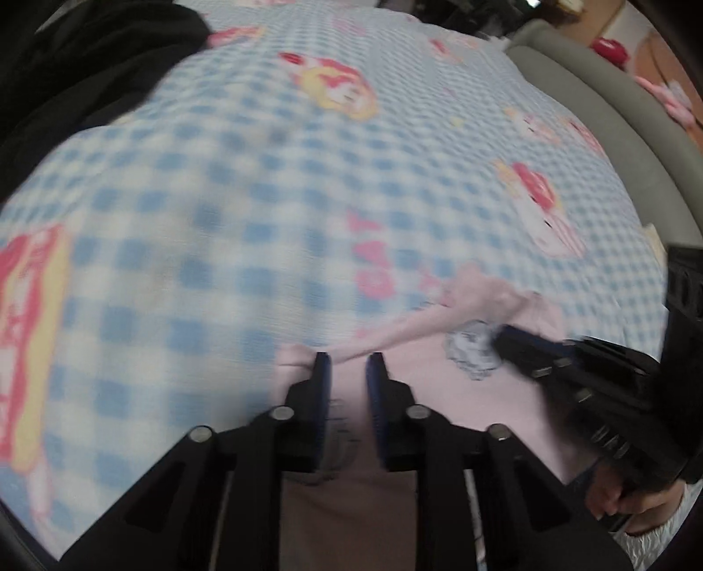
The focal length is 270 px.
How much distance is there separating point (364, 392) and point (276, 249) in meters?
0.082

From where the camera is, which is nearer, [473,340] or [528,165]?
[473,340]

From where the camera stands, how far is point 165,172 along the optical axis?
0.127 metres

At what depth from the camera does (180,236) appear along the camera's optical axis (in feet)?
0.389

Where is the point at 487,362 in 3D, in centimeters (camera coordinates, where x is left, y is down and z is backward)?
(-7.9, 3.8, -13.4)

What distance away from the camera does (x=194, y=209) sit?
12.7 cm

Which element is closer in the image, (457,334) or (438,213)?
(457,334)

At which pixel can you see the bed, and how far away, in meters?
(212, 175), 0.138 meters

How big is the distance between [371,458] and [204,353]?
8.8 centimetres

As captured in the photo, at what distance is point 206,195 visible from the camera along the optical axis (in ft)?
0.434

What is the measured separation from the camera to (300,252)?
141 millimetres

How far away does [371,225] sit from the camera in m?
0.168

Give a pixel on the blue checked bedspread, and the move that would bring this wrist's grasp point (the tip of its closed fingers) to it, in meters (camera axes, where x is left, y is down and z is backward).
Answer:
(264, 185), offset (0.048, -0.100, -0.019)

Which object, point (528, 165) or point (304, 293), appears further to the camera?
point (528, 165)

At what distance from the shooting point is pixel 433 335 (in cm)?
13.8

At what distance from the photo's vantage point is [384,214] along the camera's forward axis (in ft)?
0.578

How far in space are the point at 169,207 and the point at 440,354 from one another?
166 millimetres

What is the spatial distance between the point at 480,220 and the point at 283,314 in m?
0.186

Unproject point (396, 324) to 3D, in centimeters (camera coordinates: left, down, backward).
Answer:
(-2.5, 1.6, -13.5)
